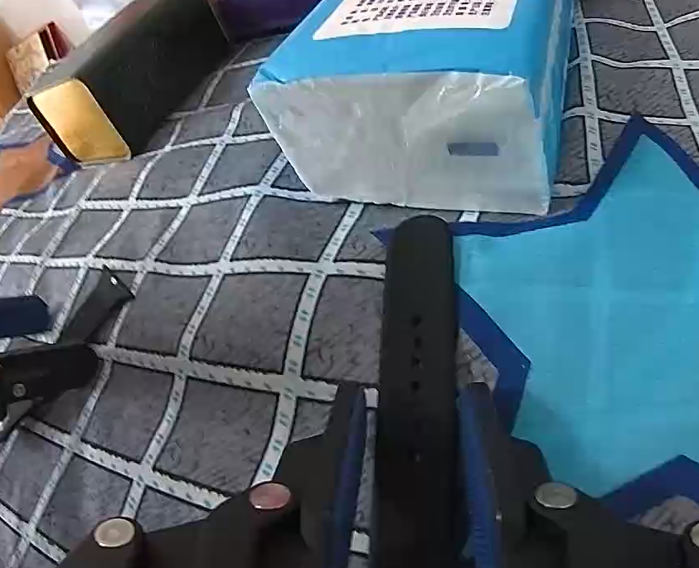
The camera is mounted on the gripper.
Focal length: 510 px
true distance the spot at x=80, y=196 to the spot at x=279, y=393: 20.1 cm.
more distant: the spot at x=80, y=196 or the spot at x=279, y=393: The spot at x=80, y=196.
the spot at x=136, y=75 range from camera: 25.8 cm.
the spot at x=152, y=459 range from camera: 14.8 cm.
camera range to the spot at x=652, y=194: 13.8 cm.
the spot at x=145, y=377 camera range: 16.7 cm.
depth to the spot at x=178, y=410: 15.5 cm.
